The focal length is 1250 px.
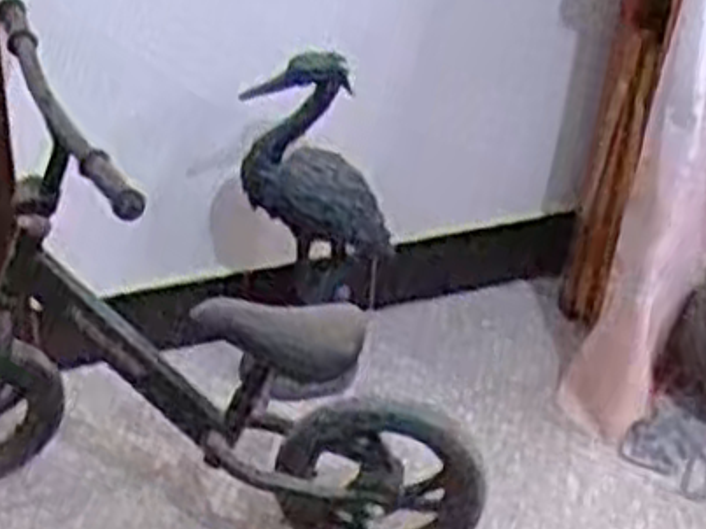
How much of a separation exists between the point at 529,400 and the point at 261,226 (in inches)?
18.11

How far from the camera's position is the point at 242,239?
1703 millimetres

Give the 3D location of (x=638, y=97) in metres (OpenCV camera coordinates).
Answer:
(0.379, -0.222, 1.671)

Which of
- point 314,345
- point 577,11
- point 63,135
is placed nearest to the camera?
point 63,135

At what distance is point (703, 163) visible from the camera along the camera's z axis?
5.243ft

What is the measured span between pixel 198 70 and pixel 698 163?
0.635 meters

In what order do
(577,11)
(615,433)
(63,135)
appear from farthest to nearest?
(615,433) > (577,11) > (63,135)

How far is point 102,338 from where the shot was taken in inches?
56.06

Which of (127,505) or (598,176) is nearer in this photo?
(127,505)

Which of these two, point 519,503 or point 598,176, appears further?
point 598,176

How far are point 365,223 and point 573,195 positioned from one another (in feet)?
1.379

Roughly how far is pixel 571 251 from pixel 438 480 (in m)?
0.562

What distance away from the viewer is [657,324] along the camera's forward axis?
1.728 meters

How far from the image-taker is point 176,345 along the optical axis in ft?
5.339

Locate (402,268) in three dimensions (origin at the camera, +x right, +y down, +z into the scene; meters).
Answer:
(0.069, 0.006, 1.771)

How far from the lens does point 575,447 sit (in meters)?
1.743

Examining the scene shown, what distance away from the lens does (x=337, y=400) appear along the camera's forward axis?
4.811 ft

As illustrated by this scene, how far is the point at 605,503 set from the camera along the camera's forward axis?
1.651m

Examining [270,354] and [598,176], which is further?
[598,176]

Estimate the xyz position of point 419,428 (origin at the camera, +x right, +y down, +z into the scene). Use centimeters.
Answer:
(7.7, 19.0, 144.2)

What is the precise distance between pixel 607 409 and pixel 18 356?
2.704 feet

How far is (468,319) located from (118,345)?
602mm

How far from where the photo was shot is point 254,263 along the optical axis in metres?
1.757
